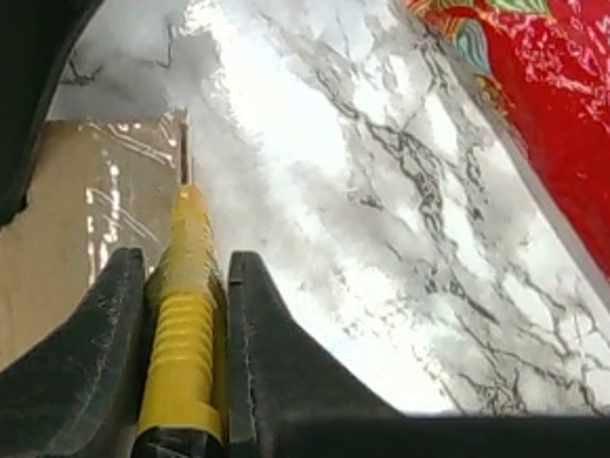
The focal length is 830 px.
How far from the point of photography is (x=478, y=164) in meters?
0.289

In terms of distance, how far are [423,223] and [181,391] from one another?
0.199m

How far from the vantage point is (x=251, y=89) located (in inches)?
11.01

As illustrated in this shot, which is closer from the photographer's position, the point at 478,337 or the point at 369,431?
the point at 369,431

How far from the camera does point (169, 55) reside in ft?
0.907

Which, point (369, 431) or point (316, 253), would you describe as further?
point (316, 253)

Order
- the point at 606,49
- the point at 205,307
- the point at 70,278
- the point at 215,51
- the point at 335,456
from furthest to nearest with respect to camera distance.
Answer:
the point at 215,51
the point at 606,49
the point at 70,278
the point at 205,307
the point at 335,456

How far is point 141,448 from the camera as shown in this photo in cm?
9.0

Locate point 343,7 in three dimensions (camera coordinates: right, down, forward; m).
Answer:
(0.013, -0.076, 0.281)

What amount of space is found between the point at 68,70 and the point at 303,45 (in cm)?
8.1

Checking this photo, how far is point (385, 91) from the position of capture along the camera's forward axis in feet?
0.932

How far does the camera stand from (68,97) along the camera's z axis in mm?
274

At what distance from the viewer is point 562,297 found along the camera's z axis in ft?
0.965

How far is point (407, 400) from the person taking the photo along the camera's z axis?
29.1 cm

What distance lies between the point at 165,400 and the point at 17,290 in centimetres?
13.4

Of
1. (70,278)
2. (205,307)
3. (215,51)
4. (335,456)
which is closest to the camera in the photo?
(335,456)

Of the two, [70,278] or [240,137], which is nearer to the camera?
[70,278]

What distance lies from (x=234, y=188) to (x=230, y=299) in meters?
0.163

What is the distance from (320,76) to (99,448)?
0.218 metres

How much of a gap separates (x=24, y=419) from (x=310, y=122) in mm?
215

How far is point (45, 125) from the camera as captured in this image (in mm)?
214

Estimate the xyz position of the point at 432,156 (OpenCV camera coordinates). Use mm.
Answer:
(43, -25, 287)

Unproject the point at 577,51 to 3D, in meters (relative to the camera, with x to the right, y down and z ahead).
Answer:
(0.082, -0.054, 0.254)
